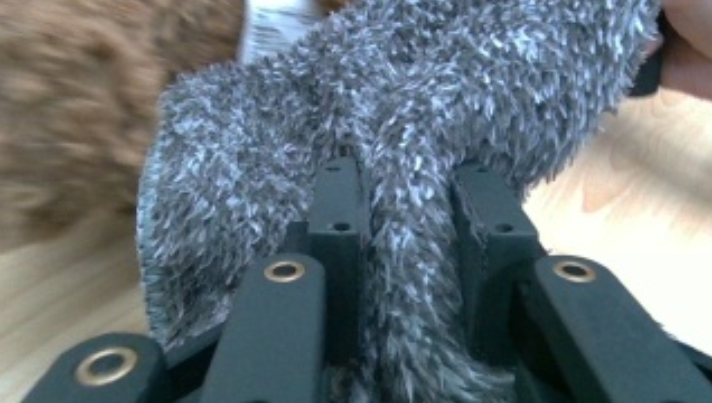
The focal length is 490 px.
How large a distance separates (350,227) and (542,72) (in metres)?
0.055

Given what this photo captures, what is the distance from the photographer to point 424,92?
102 millimetres

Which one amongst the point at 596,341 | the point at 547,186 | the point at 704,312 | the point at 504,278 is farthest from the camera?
the point at 547,186

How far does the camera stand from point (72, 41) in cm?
14.3

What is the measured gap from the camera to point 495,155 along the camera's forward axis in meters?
0.103

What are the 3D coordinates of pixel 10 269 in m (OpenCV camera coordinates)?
(-0.126, 0.025, 0.180)

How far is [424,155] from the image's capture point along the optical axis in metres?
0.096

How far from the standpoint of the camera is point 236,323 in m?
0.063

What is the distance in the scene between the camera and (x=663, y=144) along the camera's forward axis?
1.087ft

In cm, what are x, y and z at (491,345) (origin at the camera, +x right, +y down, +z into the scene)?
(2.3, 2.4, 8.1)

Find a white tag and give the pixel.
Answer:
(269, 14)

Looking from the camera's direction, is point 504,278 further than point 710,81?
No

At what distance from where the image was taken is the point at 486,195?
8.9cm

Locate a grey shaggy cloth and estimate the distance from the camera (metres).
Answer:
[424, 139], 0.098 metres

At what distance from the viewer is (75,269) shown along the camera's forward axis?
0.185 meters

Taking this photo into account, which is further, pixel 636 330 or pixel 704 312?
pixel 704 312

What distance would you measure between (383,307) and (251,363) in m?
0.034

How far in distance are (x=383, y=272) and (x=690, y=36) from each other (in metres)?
0.255

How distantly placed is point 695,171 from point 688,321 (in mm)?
136
